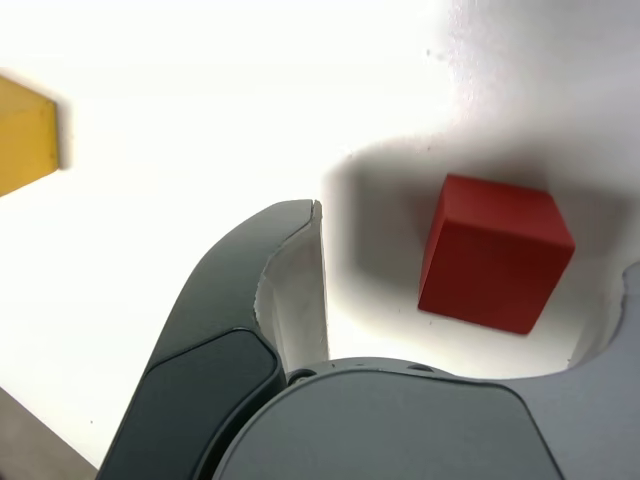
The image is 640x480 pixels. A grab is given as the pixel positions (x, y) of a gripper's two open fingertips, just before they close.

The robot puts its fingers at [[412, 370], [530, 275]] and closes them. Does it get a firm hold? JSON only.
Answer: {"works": false, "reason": "finger_hits_object"}

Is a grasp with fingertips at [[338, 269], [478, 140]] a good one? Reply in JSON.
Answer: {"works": false, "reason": "slips"}

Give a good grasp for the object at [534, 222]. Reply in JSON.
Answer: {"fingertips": [[400, 236], [577, 238]]}

